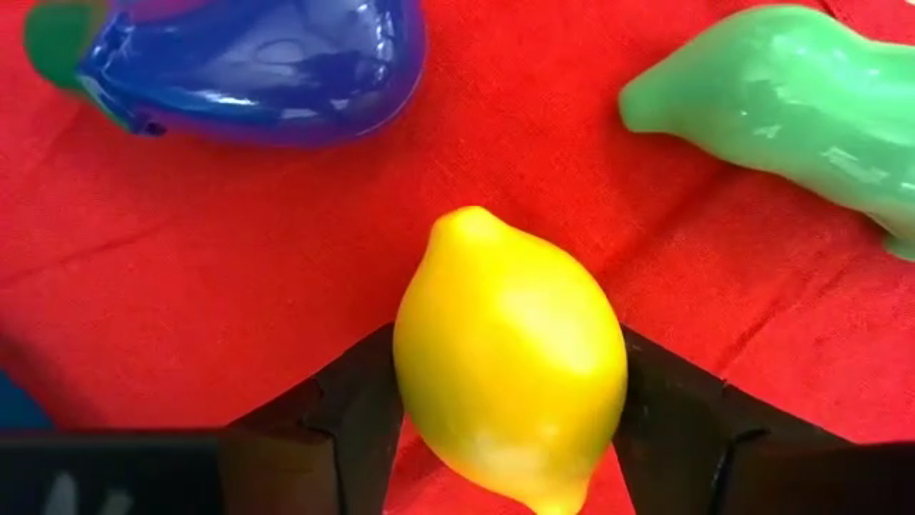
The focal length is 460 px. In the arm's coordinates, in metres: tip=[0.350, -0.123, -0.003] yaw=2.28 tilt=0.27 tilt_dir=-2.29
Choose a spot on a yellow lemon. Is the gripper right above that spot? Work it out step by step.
Yellow lemon: pixel (509, 364)
Going straight down, the gripper lands at: (504, 343)
Gap right in the picture ≈ 0.000 m
Gap up in the picture ≈ 0.005 m (measured parallel to the ground, though from here the point appears below the landing spot)
Picture right, in the arm's axes = (cos(yaw), sin(yaw)) = (cos(2.28), sin(2.28)) = (-0.651, 0.759)
Picture up, in the arm's axes = (-sin(yaw), cos(yaw)) = (-0.759, -0.651)
Move = gap right × picture right + gap up × picture up = 0.000 × (-0.651, 0.759) + 0.005 × (-0.759, -0.651) = (-0.004, -0.003) m
Goal = tip + move = (0.350, -0.123) + (-0.004, -0.003) = (0.346, -0.126) m
Length of the move = √((-0.004)² + (-0.003)²) = 0.005 m
Lined up (within 0.02 m)? 0.005 < 0.02, so yes
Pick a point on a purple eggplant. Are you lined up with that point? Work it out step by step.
Purple eggplant: pixel (252, 65)
Going straight down, the gripper lands at: (504, 343)
Gap right in the picture ≈ -0.042 m
Gap up in the picture ≈ 0.055 m
Picture right, in the arm's axes = (cos(yaw), sin(yaw)) = (cos(2.28), sin(2.28)) = (-0.651, 0.759)
Picture up, in the arm's axes = (-sin(yaw), cos(yaw)) = (-0.759, -0.651)
Move = gap right × picture right + gap up × picture up = -0.042 × (-0.651, 0.759) + 0.055 × (-0.759, -0.651) = (-0.014, -0.068) m
Goal = tip + move = (0.350, -0.123) + (-0.014, -0.068) = (0.336, -0.191) m
Length of the move = √((-0.014)² + (-0.068)²) = 0.069 m
Lined up (within 0.02 m)? 0.069 ≥ 0.02, so no
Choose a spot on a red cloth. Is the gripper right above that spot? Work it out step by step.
Red cloth: pixel (215, 272)
Going straight down, the gripper lands at: (504, 343)
Gap right in the picture ≈ -0.066 m
Gap up in the picture ≈ 0.017 m
Picture right, in the arm's axes = (cos(yaw), sin(yaw)) = (cos(2.28), sin(2.28)) = (-0.651, 0.759)
Picture up, in the arm's axes = (-sin(yaw), cos(yaw)) = (-0.759, -0.651)
Move = gap right × picture right + gap up × picture up = -0.066 × (-0.651, 0.759) + 0.017 × (-0.759, -0.651) = (0.030, -0.061) m
Goal = tip + move = (0.350, -0.123) + (0.030, -0.061) = (0.380, -0.184) m
Length of the move = √(0.030² + (-0.061)²) = 0.068 m
Lined up (within 0.02 m)? 0.068 ≥ 0.02, so no
